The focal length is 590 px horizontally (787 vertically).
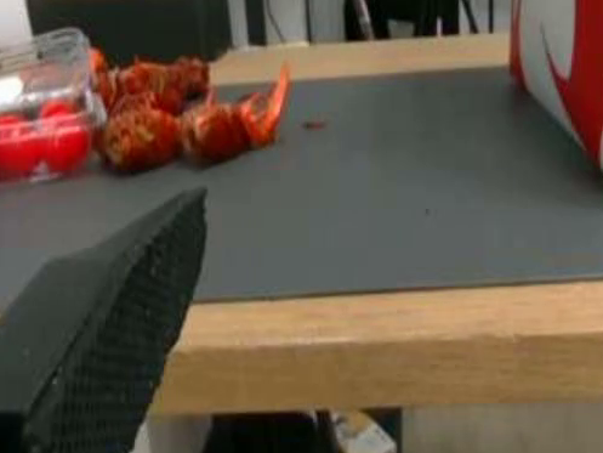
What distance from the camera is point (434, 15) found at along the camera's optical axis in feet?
7.141

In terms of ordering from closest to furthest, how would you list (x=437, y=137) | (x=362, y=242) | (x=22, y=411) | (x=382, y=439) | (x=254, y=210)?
(x=22, y=411), (x=362, y=242), (x=254, y=210), (x=437, y=137), (x=382, y=439)

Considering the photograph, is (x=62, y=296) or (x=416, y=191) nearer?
(x=62, y=296)

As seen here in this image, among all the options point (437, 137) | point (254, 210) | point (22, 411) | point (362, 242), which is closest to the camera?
point (22, 411)

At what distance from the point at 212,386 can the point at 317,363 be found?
3.9 cm

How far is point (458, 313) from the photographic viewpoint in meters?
0.210

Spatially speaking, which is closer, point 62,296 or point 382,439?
point 62,296

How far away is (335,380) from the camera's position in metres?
0.211

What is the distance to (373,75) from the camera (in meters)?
0.612

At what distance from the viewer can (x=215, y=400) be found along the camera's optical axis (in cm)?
22.2

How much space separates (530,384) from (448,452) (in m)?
1.223

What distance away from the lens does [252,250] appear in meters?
0.279

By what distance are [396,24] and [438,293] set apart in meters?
2.626

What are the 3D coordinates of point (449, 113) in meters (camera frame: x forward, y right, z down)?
(0.442, 0.115, -0.066)

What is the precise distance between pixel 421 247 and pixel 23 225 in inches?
8.69

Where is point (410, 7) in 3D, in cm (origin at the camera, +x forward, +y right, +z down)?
(267.3, 51.3, -77.1)

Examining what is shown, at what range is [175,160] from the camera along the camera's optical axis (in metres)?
0.412

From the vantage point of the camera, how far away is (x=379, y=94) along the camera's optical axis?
528mm

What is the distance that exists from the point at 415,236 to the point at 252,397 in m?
0.095

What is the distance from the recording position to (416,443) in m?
1.374

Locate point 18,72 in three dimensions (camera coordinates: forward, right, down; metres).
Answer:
(0.547, -0.241, -0.102)

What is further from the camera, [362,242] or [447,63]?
[447,63]

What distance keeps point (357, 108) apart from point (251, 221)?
20.7cm
